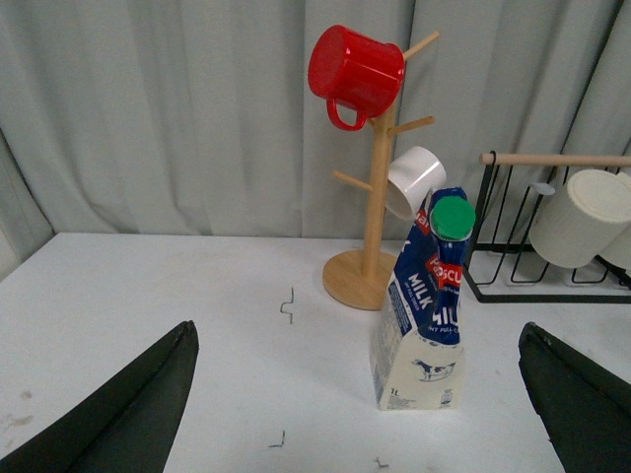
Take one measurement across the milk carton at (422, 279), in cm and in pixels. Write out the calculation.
Physical size: about 19.7 cm
Edges: (413, 408), (428, 196)
Size in pixels = sqrt((428 - 413)^2 + (408 - 196)^2) = 213 px
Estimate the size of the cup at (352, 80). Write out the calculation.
Physical size: about 8.2 cm
Edges: (336, 125), (368, 38)
Size in pixels = sqrt((368 - 336)^2 + (125 - 38)^2) = 93 px
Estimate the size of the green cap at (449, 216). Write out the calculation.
Physical size: about 2.9 cm
Edges: (432, 210), (472, 224)
Size in pixels = sqrt((472 - 432)^2 + (224 - 210)^2) = 42 px
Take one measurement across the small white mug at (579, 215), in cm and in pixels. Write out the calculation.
Physical size: about 7.9 cm
Edges: (557, 193), (608, 244)
Size in pixels = sqrt((608 - 557)^2 + (244 - 193)^2) = 72 px
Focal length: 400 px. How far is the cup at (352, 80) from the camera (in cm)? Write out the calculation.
Distance from the camera = focal length * physical size / size in pixels = 400 * 8.2 / 93 = 35.3 cm
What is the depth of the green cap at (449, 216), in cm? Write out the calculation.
Distance from the camera = focal length * physical size / size in pixels = 400 * 2.9 / 42 = 27.6 cm
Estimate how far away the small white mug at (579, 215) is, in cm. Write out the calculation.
Distance from the camera = focal length * physical size / size in pixels = 400 * 7.9 / 72 = 43.9 cm
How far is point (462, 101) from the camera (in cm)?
49.3
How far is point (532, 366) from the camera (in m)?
0.095
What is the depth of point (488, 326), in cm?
47.5
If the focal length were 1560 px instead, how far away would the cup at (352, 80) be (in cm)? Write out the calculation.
Distance from the camera = focal length * physical size / size in pixels = 1560 * 8.2 / 93 = 137.5 cm
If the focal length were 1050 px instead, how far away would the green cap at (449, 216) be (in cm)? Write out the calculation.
Distance from the camera = focal length * physical size / size in pixels = 1050 * 2.9 / 42 = 72.5 cm
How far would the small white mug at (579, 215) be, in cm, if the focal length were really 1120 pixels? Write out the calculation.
Distance from the camera = focal length * physical size / size in pixels = 1120 * 7.9 / 72 = 122.9 cm
